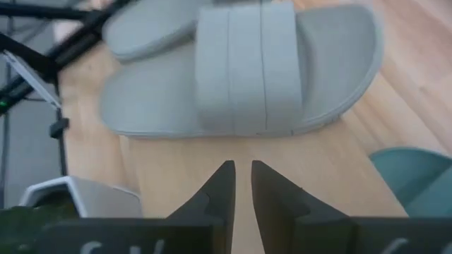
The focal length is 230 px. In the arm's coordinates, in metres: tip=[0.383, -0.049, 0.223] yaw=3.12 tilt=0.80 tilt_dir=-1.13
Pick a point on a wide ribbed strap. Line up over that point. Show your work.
Wide ribbed strap: pixel (244, 70)
Going straight down, the gripper lands at: (302, 194)
Offset right in the picture: about -0.006 m
Offset up in the picture: about 0.068 m
Picture right, in the arm's axes = (cos(yaw), sin(yaw)) = (cos(3.12), sin(3.12)) = (-1.000, 0.022)
Picture up, in the arm's axes = (-sin(yaw), cos(yaw)) = (-0.022, -1.000)
Move = offset right * picture right + offset up * picture up = -0.006 * (-1.000, 0.022) + 0.068 * (-0.022, -1.000) = (0.005, -0.068) m
New position = tip + move = (0.383, -0.049) + (0.005, -0.068) = (0.388, -0.117) m
Length of the move = sqrt(0.005^2 + (-0.068)^2) = 0.068 m
Already lined up (within 0.02 m)? 0.068 >= 0.02, so no
